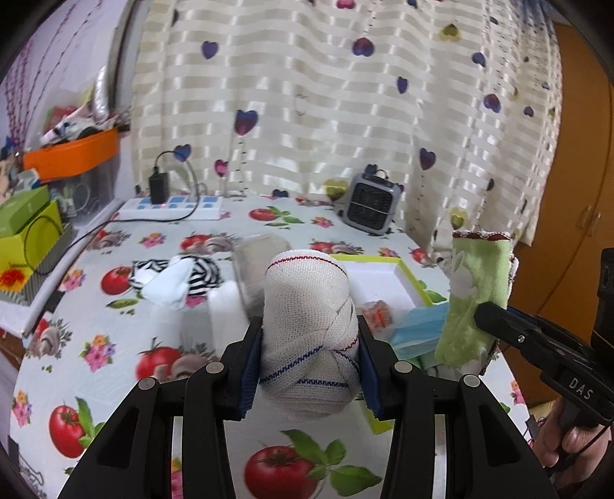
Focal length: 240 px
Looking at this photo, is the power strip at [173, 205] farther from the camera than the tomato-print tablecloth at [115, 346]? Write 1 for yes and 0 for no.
1
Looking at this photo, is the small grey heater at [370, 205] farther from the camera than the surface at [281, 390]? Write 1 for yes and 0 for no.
1
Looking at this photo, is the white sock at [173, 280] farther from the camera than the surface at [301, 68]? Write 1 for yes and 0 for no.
0
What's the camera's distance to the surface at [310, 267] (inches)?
4.3 in
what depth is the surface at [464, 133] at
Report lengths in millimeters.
454 mm
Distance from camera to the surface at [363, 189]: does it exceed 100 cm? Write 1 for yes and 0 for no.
0
